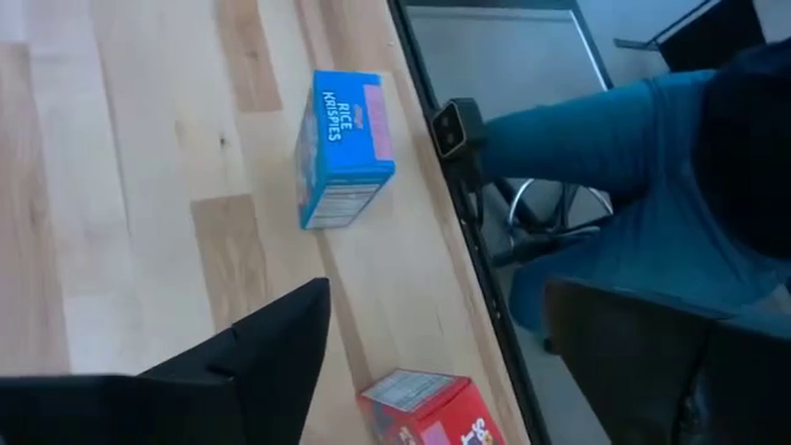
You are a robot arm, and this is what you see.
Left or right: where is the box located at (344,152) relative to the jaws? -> It's left for the box located at (344,152).
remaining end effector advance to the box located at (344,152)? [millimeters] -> That'd be 143 mm.
